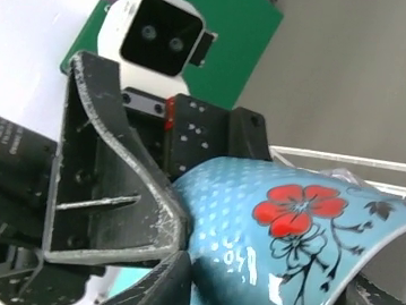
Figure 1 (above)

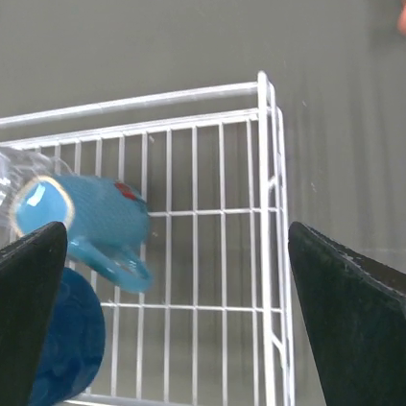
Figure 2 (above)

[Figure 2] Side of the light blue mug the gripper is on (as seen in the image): right
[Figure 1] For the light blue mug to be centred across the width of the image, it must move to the left.
